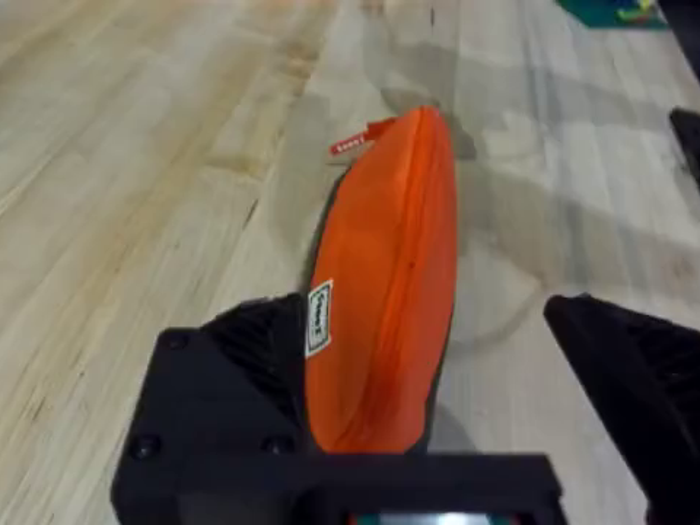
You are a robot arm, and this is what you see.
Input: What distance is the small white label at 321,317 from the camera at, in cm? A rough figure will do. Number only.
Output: 26
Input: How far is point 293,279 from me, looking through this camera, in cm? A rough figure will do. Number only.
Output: 33
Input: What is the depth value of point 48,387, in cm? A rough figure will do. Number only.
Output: 25
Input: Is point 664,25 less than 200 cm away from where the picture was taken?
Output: yep
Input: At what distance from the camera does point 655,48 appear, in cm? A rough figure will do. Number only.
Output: 74
